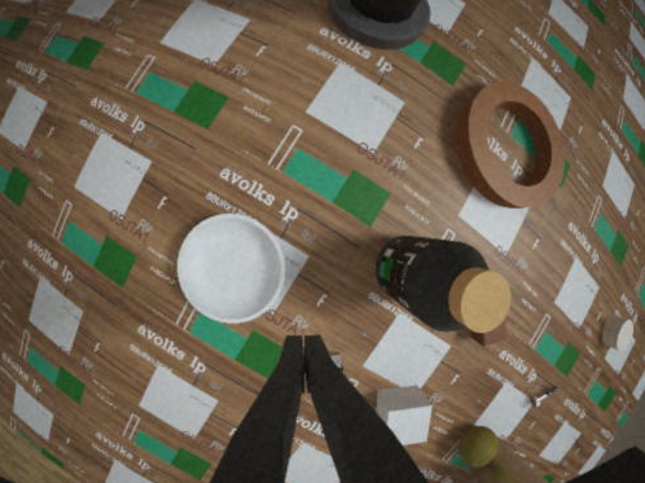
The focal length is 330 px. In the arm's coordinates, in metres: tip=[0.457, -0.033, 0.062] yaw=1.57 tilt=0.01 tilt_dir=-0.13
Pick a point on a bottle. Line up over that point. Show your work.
Bottle: pixel (443, 284)
Where the gripper would land: (298, 291)
Gap right in the picture ≈ 0.072 m
Gap up in the picture ≈ 0.024 m
Picture right, in the arm's axes = (cos(yaw), sin(yaw)) = (cos(1.57), sin(1.57)) = (0.001, 1.000)
Picture up, in the arm's axes = (-sin(yaw), cos(yaw)) = (-1.000, 0.001)
Move = gap right × picture right + gap up × picture up = 0.072 × (0.001, 1.000) + 0.024 × (-1.000, 0.001) = (-0.024, 0.072) m
Goal = tip + move = (0.457, -0.033) + (-0.024, 0.072) = (0.433, 0.039) m
Distance to move = √((-0.024)² + 0.072²) = 0.076 m
Lined up already (within 0.02 m)? 0.076 ≥ 0.02, so no
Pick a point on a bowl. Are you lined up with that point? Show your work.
Bowl: pixel (231, 268)
Where the gripper would land: (298, 291)
Gap right in the picture ≈ -0.052 m
Gap up in the picture ≈ 0.019 m
Picture right, in the arm's axes = (cos(yaw), sin(yaw)) = (cos(1.57), sin(1.57)) = (0.001, 1.000)
Picture up, in the arm's axes = (-sin(yaw), cos(yaw)) = (-1.000, 0.001)
Move = gap right × picture right + gap up × picture up = -0.052 × (0.001, 1.000) + 0.019 × (-1.000, 0.001) = (-0.019, -0.052) m
Goal = tip + move = (0.457, -0.033) + (-0.019, -0.052) = (0.438, -0.085) m
Distance to move = √((-0.019)² + (-0.052)²) = 0.055 m
Lined up (within 0.02 m)? 0.055 ≥ 0.02, so no
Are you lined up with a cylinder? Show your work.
Cylinder: pixel (618, 333)
Where the gripper would land: (298, 291)
Gap right in the picture ≈ 0.370 m
Gap up in the picture ≈ -0.055 m
Picture right, in the arm's axes = (cos(yaw), sin(yaw)) = (cos(1.57), sin(1.57)) = (0.001, 1.000)
Picture up, in the arm's axes = (-sin(yaw), cos(yaw)) = (-1.000, 0.001)
Move = gap right × picture right + gap up × picture up = 0.370 × (0.001, 1.000) + (-0.055) × (-1.000, 0.001) = (0.055, 0.370) m
Goal = tip + move = (0.457, -0.033) + (0.055, 0.370) = (0.512, 0.337) m
Distance to move = √(0.055² + 0.370²) = 0.374 m
Lined up (within 0.02 m)? 0.374 ≥ 0.02, so no
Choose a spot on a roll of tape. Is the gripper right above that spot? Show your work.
Roll of tape: pixel (481, 156)
Where the gripper would land: (298, 291)
Gap right in the picture ≈ 0.144 m
Gap up in the picture ≈ 0.110 m
Picture right, in the arm's axes = (cos(yaw), sin(yaw)) = (cos(1.57), sin(1.57)) = (0.001, 1.000)
Picture up, in the arm's axes = (-sin(yaw), cos(yaw)) = (-1.000, 0.001)
Move = gap right × picture right + gap up × picture up = 0.144 × (0.001, 1.000) + 0.110 × (-1.000, 0.001) = (-0.110, 0.144) m
Goal = tip + move = (0.457, -0.033) + (-0.110, 0.144) = (0.347, 0.111) m
Distance to move = √((-0.110)² + 0.144²) = 0.181 m
Lined up (within 0.02 m)? 0.181 ≥ 0.02, so no
